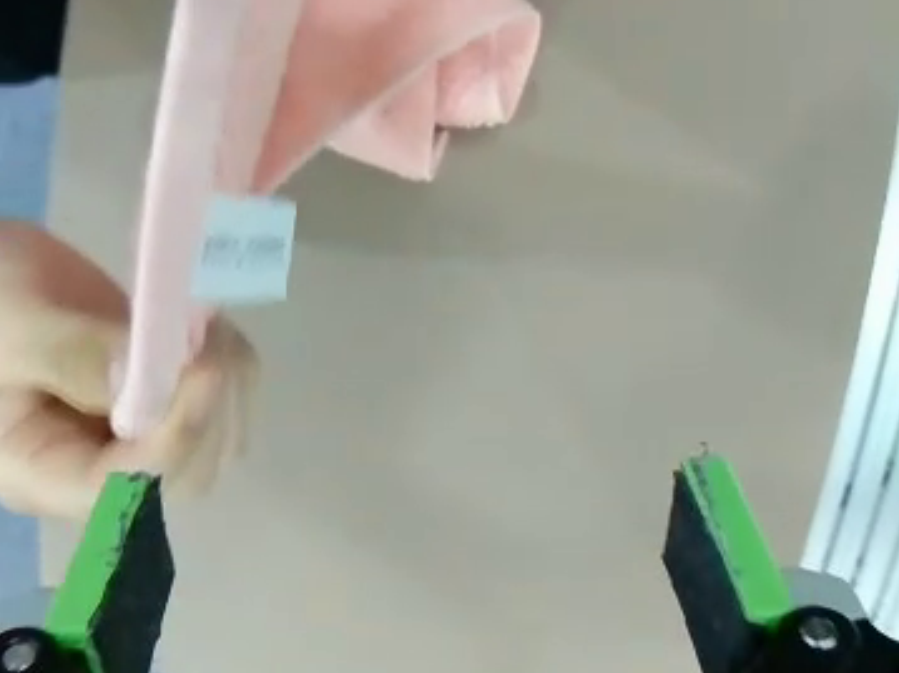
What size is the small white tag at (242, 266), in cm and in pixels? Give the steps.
Actual size ≈ 2.7 cm
Opposite edges: (238, 304), (251, 199)
Size in pixels = √((251 - 238)² + (304 - 199)²) = 106 px
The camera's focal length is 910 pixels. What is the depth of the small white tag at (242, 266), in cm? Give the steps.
Depth = focal length · actual size / size in pixels = 910 · 2.7 / 106 = 23.2 cm
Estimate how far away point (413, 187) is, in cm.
59.9
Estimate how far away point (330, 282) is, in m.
0.622
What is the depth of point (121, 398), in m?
0.202
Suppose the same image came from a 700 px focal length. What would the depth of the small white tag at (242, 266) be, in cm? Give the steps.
Depth = focal length · actual size / size in pixels = 700 · 2.7 / 106 = 17.8 cm
